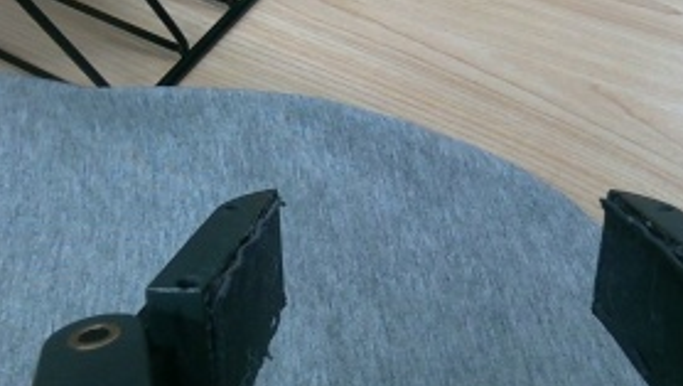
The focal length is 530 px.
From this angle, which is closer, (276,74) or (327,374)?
(327,374)

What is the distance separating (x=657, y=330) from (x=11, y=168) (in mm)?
178

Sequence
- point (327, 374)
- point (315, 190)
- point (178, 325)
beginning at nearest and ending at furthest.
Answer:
point (178, 325)
point (327, 374)
point (315, 190)

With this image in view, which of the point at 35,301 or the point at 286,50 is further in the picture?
the point at 286,50

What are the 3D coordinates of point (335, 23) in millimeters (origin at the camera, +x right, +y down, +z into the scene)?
(-2, -67, 213)

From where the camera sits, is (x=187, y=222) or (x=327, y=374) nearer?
(x=327, y=374)

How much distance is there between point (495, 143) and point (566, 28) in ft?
0.222

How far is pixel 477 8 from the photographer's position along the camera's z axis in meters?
0.215

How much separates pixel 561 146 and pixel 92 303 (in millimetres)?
155

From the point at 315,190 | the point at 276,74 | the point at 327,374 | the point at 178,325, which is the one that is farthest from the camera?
the point at 276,74

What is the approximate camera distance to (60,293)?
0.514ft

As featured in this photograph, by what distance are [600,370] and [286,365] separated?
0.283ft

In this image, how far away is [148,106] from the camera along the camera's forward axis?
0.584ft

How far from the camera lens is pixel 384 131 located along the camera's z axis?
17.2cm

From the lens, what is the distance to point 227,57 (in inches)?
8.09

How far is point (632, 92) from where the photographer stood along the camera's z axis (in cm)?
19.1

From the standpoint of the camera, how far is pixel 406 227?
0.163 m

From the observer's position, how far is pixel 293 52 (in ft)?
0.674

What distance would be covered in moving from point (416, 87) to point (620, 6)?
0.100 meters

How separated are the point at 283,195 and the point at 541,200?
0.081 m

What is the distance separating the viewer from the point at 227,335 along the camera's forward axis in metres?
0.074

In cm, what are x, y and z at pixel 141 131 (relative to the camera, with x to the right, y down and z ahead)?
(-6.4, -2.0, 18.0)

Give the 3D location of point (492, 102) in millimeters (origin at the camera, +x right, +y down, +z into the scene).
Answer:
(55, -33, 190)
